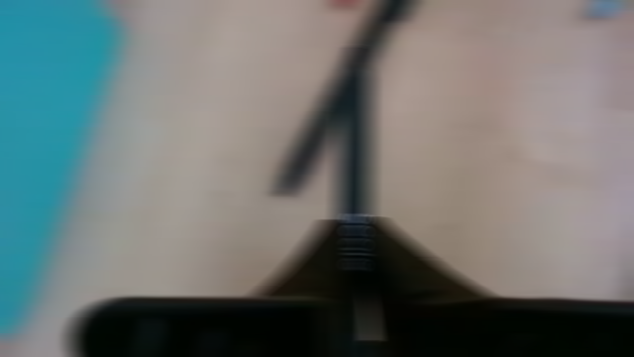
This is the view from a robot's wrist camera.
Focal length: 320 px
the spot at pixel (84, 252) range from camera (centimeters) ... 15
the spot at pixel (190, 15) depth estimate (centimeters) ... 17
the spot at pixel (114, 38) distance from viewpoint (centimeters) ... 16
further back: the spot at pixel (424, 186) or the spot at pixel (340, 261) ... spot at pixel (424, 186)
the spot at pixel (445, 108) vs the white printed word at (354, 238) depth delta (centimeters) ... 5
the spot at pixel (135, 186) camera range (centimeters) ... 15
